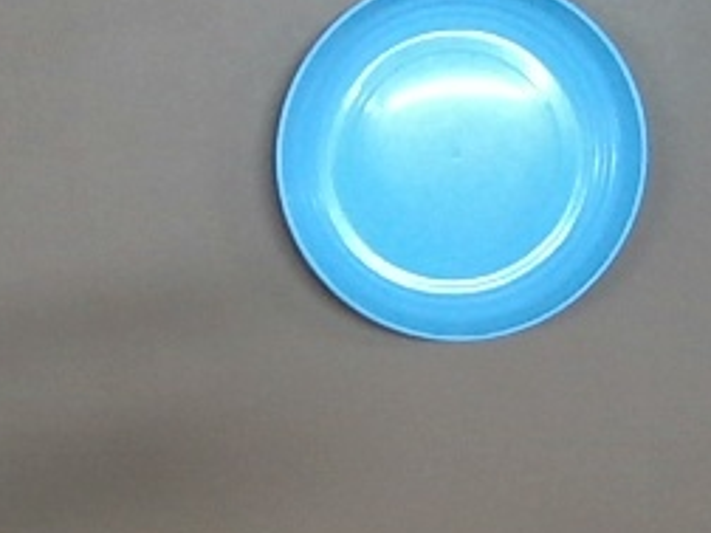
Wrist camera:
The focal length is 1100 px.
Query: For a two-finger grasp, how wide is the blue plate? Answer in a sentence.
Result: The true width of the blue plate is 7.8 inches.
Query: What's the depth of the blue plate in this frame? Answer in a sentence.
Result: The estimated depth of the blue plate from the camera is 23.6 inches.
